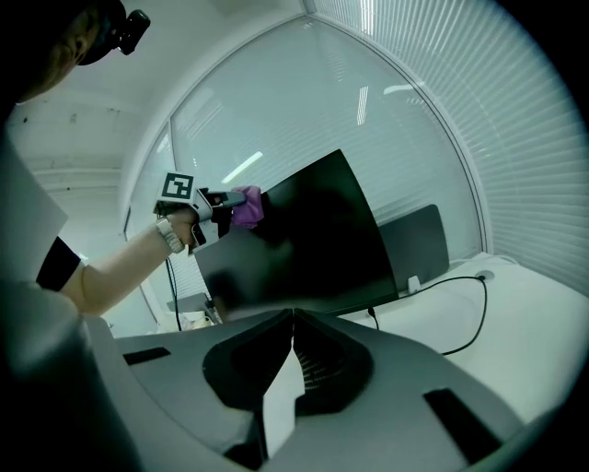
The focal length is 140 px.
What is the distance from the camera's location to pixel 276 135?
472 millimetres

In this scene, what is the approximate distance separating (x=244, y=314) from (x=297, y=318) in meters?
0.414

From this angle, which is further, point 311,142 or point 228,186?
point 228,186

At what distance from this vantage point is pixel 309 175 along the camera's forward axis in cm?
29.2

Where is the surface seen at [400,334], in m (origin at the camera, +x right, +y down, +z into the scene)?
(0.258, 0.233, 0.249)

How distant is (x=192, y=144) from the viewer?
2.025 ft

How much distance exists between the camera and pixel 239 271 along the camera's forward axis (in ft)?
1.297

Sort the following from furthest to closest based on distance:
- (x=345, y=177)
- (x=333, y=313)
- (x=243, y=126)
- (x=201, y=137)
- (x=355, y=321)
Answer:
1. (x=201, y=137)
2. (x=243, y=126)
3. (x=355, y=321)
4. (x=333, y=313)
5. (x=345, y=177)

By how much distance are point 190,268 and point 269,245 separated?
731 mm

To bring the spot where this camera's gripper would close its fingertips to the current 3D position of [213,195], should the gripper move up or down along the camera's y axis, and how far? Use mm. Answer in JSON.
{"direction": "up", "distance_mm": 143}

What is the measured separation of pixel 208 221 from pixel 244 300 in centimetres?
27.7

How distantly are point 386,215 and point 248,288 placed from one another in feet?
1.599

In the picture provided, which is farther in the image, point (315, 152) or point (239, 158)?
point (239, 158)

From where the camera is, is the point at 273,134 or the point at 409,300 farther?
the point at 273,134

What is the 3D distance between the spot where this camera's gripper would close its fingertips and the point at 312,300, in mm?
246

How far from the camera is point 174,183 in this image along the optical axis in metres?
0.197

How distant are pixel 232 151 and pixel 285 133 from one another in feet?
0.856

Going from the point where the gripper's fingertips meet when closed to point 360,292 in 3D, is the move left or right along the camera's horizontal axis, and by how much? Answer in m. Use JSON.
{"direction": "right", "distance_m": 0.154}

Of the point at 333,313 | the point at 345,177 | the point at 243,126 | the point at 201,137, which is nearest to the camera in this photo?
the point at 345,177

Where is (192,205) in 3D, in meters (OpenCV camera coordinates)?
(-0.187, -0.061, 0.219)

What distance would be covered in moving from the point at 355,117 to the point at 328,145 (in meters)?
0.151

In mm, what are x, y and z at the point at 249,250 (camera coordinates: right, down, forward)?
(-123, 33, 371)

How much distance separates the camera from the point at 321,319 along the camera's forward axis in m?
0.083

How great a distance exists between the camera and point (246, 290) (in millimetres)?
398

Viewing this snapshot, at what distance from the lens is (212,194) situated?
25.9cm

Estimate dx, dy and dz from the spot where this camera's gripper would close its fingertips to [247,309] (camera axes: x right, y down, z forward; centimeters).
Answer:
(-14.7, 17.7, 30.4)

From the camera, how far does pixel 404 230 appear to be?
346 millimetres
